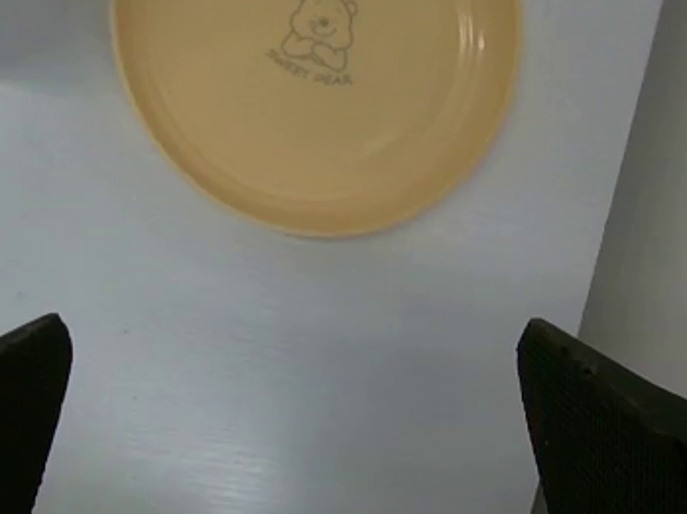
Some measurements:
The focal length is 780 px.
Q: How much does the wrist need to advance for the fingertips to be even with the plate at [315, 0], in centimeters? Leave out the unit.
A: 24.5
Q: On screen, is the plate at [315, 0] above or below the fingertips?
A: above
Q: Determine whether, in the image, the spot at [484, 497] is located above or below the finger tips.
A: below
